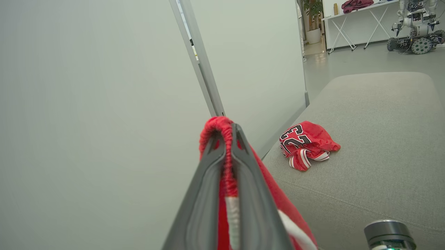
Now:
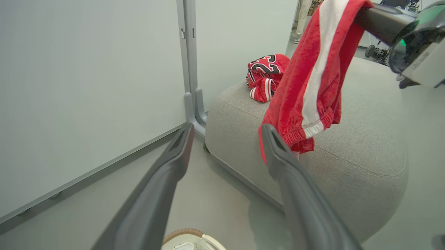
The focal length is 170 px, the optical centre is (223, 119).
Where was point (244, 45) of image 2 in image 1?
[266, 101]
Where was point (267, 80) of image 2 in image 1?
[301, 151]
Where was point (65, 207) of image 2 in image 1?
out of view
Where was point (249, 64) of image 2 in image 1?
[281, 139]
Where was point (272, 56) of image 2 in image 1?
[298, 127]
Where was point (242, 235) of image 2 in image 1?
out of view
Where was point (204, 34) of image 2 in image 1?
[231, 111]
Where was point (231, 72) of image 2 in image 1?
[261, 128]
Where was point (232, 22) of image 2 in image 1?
[249, 90]
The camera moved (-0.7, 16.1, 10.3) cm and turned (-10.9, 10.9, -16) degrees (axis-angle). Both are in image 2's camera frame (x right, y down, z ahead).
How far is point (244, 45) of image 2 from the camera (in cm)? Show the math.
Same point in image 1: (266, 101)
Lens distortion: small
Corrected for the turn = (266, 101) rotated by (10.9, -10.9, 16) degrees = (242, 77)
Parallax in y = 77 - 45 = 32 px
Pixels from centre = 77 - 119 = -42 px
Depth = (focal length * move down - pixels from centre * move ahead) / parallax = (170 * 16.1 - (-42) * 10.3) / 32 = (2737 - (-432.6)) / 32 = 3169.6 / 32 = 99.0 cm
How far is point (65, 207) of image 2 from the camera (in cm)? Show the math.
Same point in image 1: out of view, so can't triangulate
Estimated depth: about 54.4 cm
